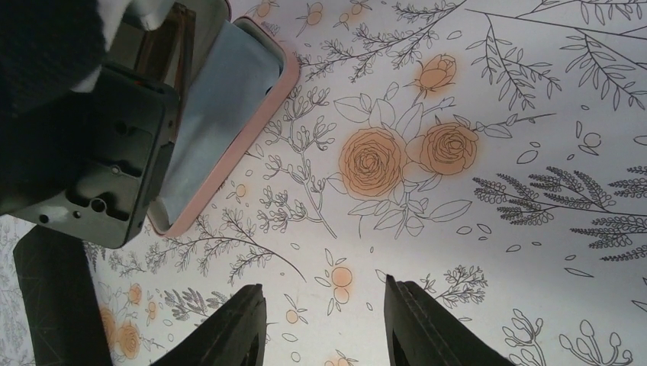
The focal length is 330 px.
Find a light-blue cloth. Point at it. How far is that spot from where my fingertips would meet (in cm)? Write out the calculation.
Where the fingertips would meet: pixel (331, 302), depth: about 9.5 cm
Light-blue cloth: pixel (232, 84), depth: about 23.3 cm
Ahead = object depth - fingertip depth = 23.3 - 9.5 = 13.8 cm
Right of the fingertips: about -6.8 cm
Down from the fingertips: about -10.6 cm
Distance = sqrt(ahead^2 + right^2 + down^2) = sqrt(13.8^2 + (-6.8)^2 + (-10.6)^2) = 18.7 cm
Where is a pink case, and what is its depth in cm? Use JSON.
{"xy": [272, 101], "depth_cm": 20.8}
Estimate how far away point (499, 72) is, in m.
0.152
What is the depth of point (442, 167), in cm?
16.1
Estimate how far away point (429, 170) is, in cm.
16.4
